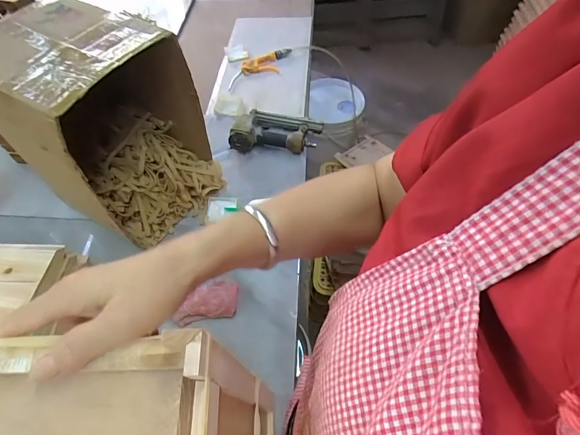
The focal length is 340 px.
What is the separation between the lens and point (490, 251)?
160 mm

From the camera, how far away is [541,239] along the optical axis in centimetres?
14.7

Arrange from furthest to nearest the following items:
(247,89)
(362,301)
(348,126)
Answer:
1. (348,126)
2. (247,89)
3. (362,301)

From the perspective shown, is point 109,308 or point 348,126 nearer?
point 109,308

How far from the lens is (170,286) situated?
0.756 ft

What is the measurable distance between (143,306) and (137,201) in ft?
1.96

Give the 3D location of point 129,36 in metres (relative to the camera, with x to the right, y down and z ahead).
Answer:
(-0.255, -0.287, 0.531)

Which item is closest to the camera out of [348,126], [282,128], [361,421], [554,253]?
[554,253]

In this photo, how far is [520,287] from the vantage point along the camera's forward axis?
0.15 metres

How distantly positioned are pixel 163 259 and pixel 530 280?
213mm

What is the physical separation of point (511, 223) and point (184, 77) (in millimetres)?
621

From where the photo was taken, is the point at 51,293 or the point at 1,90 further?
the point at 1,90

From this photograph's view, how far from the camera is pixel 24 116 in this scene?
1.570 ft

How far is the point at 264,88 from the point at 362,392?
1074 millimetres

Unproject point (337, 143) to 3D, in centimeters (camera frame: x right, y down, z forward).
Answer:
(19.6, -31.5, 149.1)

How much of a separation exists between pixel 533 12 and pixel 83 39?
2038mm

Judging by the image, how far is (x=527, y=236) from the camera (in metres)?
0.15

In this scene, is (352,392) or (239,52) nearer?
(352,392)

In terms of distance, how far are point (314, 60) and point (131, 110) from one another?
1.50 m

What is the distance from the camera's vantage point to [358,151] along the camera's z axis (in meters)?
1.41

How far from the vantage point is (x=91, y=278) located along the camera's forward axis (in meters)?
0.23

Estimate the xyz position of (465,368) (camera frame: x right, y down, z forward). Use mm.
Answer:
(67, 59, 137)

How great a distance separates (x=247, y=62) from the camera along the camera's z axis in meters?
1.09
